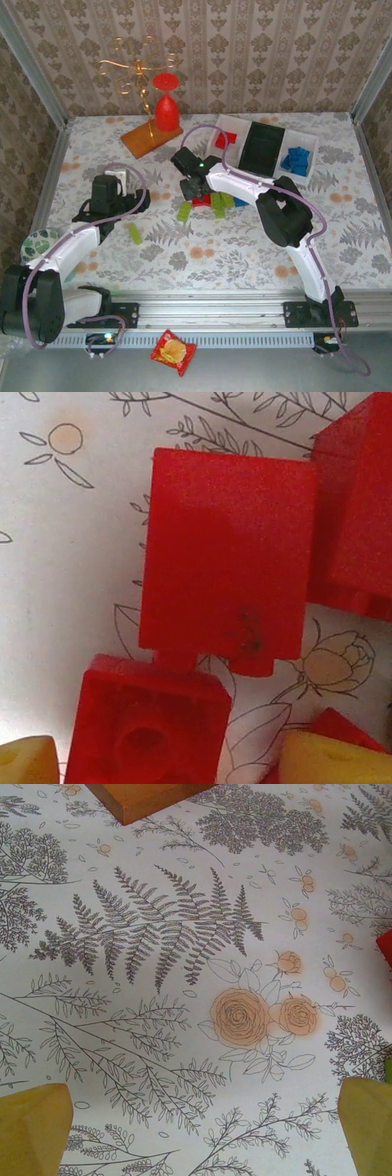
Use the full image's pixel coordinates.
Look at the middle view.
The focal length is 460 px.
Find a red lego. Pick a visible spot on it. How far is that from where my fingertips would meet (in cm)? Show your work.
Where the fingertips would meet: at (170, 756), depth ≈ 9.3 cm
Red lego: at (137, 758), depth ≈ 9.9 cm
Ahead = object depth − fingertip depth = 9.9 − 9.3 = 0.6 cm
Right of the fingertips ≈ -0.7 cm
Down from the fingertips ≈ 0.3 cm
Total distance = √(ahead² + right² + down²) = √(0.6² + (-0.7)² + 0.3²) = 1.0 cm
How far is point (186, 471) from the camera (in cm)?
8.6
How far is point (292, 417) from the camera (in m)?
0.12
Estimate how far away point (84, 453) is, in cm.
11.6
